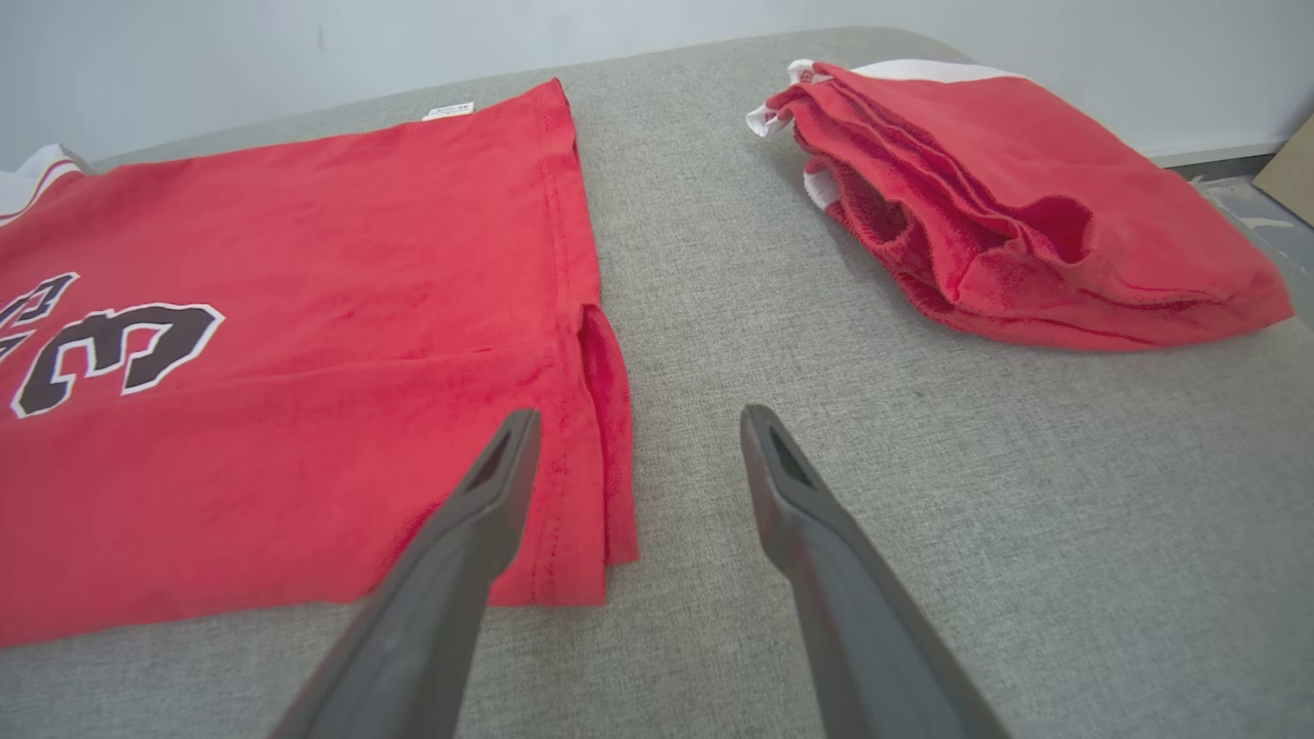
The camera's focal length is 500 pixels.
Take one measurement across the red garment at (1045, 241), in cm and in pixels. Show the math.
Actual span ≈ 17.0 cm
Edges: (796, 79), (1199, 341)
Span in pixels = √((1199 − 796)² + (341 − 79)²) = 481 px
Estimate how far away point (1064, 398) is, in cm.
16.0
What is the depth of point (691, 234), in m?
0.203
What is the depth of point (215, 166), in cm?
25.4
